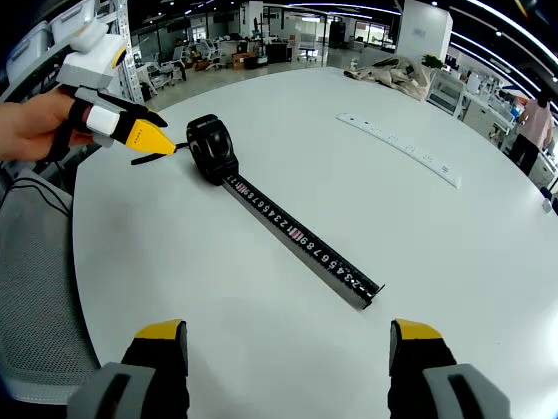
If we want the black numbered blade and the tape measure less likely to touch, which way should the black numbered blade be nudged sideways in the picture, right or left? Right
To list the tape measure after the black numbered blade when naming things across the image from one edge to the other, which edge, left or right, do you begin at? Right
